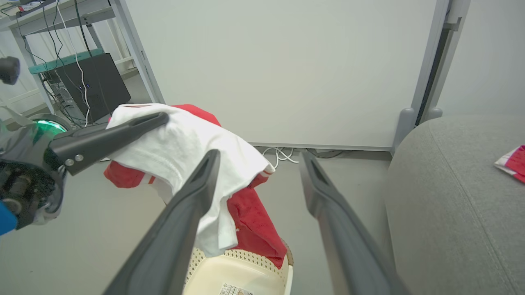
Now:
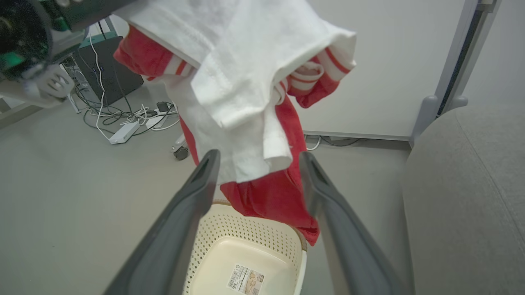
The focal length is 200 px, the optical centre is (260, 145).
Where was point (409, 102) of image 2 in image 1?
[387, 114]
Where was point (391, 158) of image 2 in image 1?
[375, 168]
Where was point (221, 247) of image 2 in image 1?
[208, 266]
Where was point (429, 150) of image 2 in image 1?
[406, 161]
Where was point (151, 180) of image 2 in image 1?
[136, 198]
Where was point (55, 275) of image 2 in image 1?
out of view
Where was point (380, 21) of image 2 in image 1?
[355, 40]
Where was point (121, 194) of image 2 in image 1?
[104, 214]
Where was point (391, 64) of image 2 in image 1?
[368, 80]
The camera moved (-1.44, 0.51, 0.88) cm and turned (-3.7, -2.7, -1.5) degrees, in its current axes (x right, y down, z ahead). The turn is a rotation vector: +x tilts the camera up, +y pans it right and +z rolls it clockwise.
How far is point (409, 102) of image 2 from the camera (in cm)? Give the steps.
Same point in image 1: (387, 114)
Lens distortion: small
Without the rotation = (387, 114) rotated by (3.7, 2.7, 1.5) degrees = (403, 103)
Parallax in x = 403 - 409 = -6 px, too small to triangulate
Estimated depth: about 64.8 cm
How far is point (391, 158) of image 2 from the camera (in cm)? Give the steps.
Same point in image 1: (375, 168)
Lens distortion: small
Without the rotation = (375, 168) rotated by (3.7, 2.7, 1.5) degrees = (387, 159)
Parallax in x = 387 - 391 = -4 px, too small to triangulate
Estimated depth: about 75.2 cm
